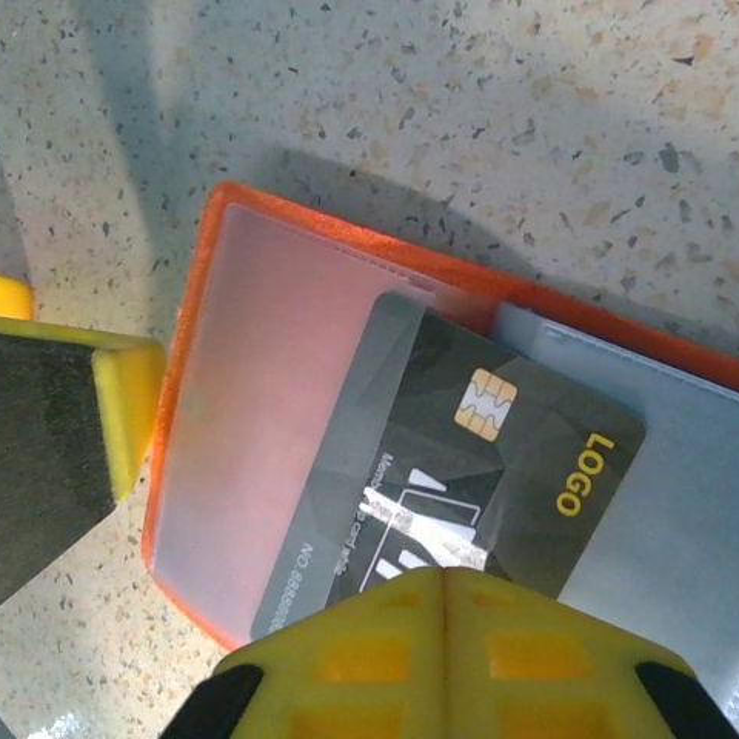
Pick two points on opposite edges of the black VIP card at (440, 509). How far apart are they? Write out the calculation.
Physical size: about 5.4 cm
Edges: (316, 462), (576, 561)
Apparent size = sqrt((576 - 316)^2 + (561 - 462)^2) = 278 px
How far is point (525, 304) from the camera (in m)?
0.11
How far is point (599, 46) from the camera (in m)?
0.11
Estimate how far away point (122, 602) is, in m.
0.18
